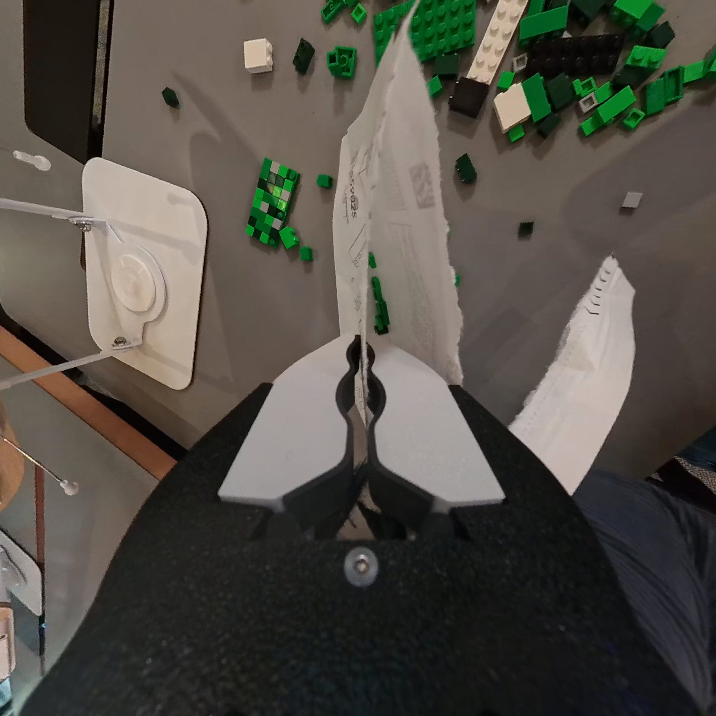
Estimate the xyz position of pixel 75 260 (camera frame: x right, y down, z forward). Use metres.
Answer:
(-0.348, -0.121, 0.371)

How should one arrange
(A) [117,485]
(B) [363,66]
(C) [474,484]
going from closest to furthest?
(C) [474,484]
(B) [363,66]
(A) [117,485]

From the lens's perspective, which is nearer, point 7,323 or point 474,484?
point 474,484

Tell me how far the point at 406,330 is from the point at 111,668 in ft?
0.36

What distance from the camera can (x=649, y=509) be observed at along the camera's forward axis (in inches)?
8.03

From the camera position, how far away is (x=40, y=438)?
1.420 feet

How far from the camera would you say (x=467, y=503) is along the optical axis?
0.06 m

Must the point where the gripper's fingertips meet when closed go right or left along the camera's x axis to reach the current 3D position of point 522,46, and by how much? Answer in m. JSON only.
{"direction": "right", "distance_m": 0.100}

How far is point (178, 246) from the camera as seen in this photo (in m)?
0.31

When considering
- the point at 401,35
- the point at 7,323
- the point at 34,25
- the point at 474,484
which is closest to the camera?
the point at 474,484

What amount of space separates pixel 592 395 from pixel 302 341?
0.23 meters

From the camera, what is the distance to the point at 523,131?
19.7 centimetres

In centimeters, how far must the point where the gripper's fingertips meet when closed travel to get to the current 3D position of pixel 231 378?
24.9

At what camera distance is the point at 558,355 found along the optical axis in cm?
13.7

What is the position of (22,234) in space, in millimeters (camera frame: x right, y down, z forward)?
(-434, -161, 389)

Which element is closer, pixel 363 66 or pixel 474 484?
pixel 474 484

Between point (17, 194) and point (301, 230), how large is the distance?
1.297 feet

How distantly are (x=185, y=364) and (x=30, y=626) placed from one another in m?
0.94

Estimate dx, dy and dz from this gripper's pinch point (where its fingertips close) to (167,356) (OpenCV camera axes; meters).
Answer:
(-0.229, 0.008, 0.216)

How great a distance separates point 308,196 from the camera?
25.5cm

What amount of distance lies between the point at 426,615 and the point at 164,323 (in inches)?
15.36

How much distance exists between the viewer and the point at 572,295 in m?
0.21

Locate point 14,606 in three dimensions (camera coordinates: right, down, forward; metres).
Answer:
(-0.815, 0.589, 0.713)

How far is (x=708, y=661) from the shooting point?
0.16 meters

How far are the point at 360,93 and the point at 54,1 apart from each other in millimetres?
321

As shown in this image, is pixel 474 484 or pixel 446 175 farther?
pixel 446 175

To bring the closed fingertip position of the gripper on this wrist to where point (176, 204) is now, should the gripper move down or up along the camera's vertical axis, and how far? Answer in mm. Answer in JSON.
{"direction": "up", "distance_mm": 142}
